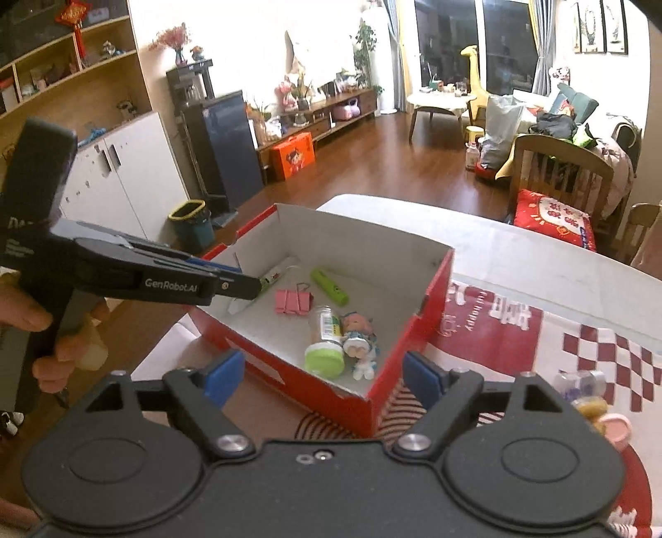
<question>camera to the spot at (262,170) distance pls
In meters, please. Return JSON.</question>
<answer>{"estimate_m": 2.496}</answer>
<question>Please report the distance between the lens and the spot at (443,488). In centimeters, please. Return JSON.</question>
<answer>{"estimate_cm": 4.3}</answer>
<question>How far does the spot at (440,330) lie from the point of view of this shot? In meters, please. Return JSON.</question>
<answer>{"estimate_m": 0.378}</answer>
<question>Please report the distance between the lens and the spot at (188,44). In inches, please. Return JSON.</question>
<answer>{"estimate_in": 64.8}</answer>
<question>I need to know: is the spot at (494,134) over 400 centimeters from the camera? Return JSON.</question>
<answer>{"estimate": false}</answer>
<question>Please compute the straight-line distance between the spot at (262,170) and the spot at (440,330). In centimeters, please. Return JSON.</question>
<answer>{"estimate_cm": 245.0}</answer>
